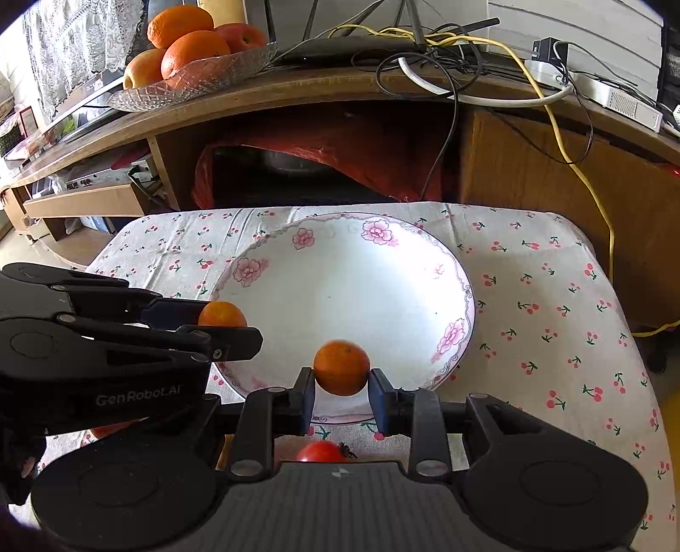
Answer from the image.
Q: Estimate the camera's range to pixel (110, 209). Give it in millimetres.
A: 386mm
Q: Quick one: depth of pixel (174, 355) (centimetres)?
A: 9.5cm
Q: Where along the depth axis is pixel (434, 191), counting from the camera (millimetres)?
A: 397mm
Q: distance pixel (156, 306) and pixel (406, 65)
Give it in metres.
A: 0.282m
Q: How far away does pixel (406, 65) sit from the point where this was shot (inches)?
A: 8.9in
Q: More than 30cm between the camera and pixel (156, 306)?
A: No
